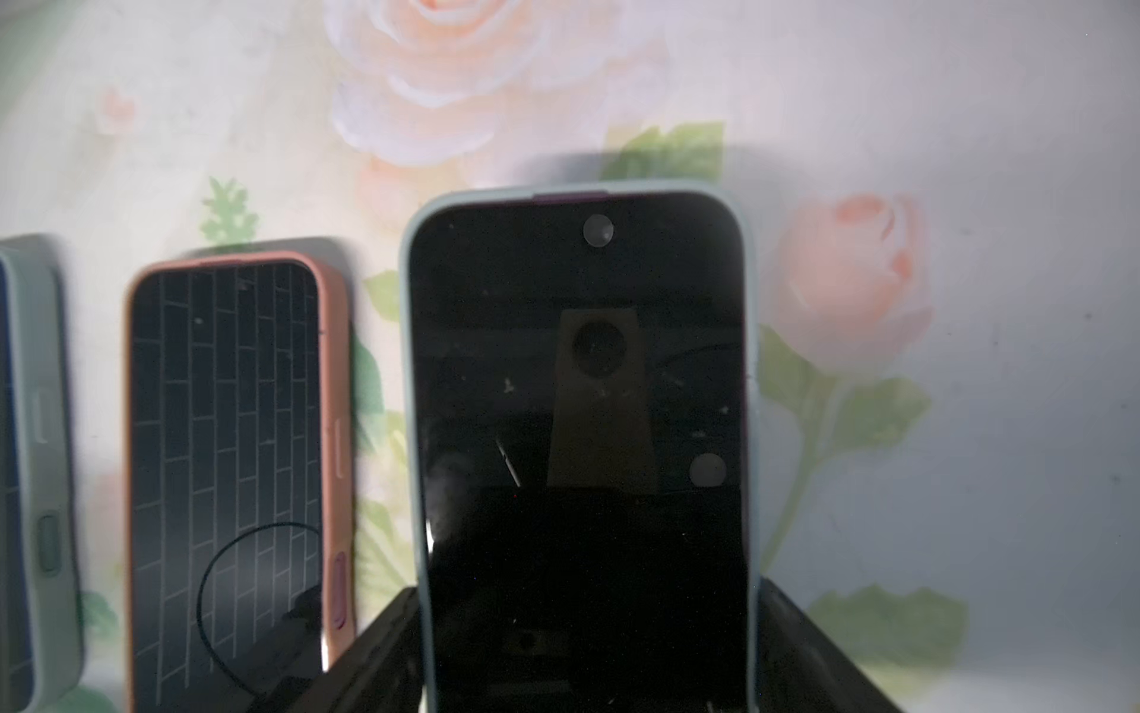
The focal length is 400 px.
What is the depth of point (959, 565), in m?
0.107
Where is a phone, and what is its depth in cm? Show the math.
Position in the image: (239, 426)
Edge pixels: (128, 482), (351, 478)
Size in pixels = sqrt((351 - 128)^2 + (482 - 478)^2) = 223 px
Actual size: about 7.1 cm
Distance = focal length * actual size / size in pixels = 400 * 7.1 / 223 = 12.7 cm
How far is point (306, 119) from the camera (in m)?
0.138
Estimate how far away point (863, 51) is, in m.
0.114
